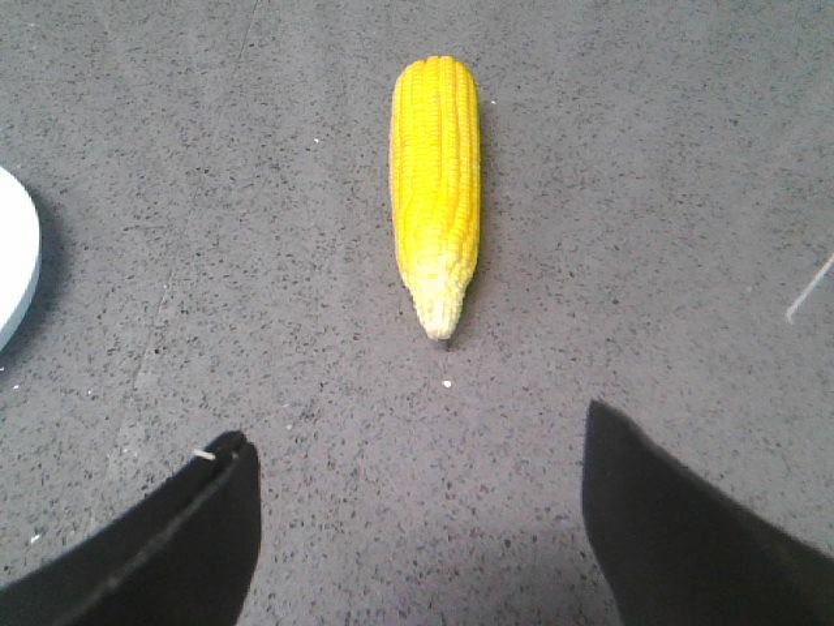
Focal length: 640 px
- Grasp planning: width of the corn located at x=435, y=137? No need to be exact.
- About 0.05m
